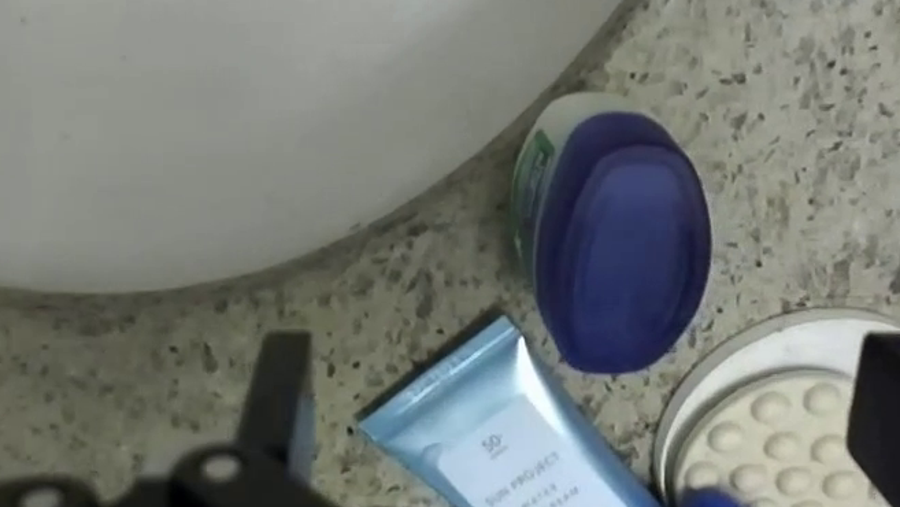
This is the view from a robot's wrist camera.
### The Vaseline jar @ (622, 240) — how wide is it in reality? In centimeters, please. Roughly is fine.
4

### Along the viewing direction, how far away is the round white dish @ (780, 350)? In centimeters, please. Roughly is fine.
27

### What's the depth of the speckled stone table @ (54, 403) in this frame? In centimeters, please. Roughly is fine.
28

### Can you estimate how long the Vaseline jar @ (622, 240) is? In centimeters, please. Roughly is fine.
6

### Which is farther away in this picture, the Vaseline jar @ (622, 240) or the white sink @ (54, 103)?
white sink

